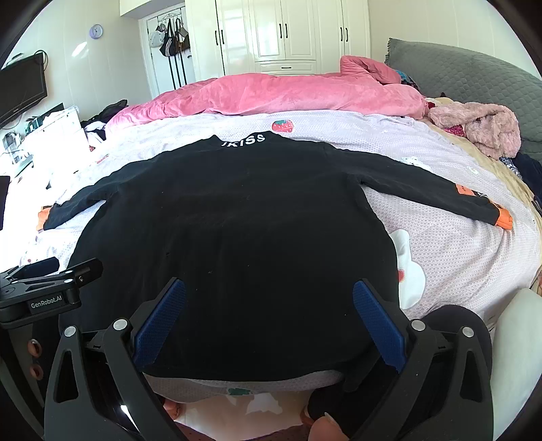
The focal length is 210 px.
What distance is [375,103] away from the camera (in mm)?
548

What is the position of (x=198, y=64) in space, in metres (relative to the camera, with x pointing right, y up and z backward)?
(-0.915, 2.048, -2.009)

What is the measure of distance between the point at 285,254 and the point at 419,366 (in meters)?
0.161

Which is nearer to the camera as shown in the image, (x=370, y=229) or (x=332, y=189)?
(x=370, y=229)

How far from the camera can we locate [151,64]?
2.239m

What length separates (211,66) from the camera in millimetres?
2056

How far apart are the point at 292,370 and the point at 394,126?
65.9 centimetres

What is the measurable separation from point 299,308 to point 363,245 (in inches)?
3.56

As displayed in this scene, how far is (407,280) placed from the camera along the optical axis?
168 mm

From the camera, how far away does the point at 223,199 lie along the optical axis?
27.5cm

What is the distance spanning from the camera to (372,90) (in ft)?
1.803

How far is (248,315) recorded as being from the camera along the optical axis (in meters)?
0.157

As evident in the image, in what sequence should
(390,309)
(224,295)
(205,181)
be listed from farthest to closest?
(205,181) → (224,295) → (390,309)

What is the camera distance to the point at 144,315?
0.071 m

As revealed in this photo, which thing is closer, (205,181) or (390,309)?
(390,309)

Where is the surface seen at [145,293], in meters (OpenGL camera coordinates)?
(-0.122, -0.069, -0.171)

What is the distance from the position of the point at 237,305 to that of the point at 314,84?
641 millimetres

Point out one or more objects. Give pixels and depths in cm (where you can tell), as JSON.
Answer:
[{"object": "bed sheet", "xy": [457, 244]}, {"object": "grey headboard", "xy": [474, 75]}, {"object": "orange cuff", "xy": [504, 219]}, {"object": "dark screen", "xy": [22, 88]}, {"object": "fuzzy pink garment", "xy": [481, 127]}, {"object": "pink blanket", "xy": [288, 93], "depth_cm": 53.6}]
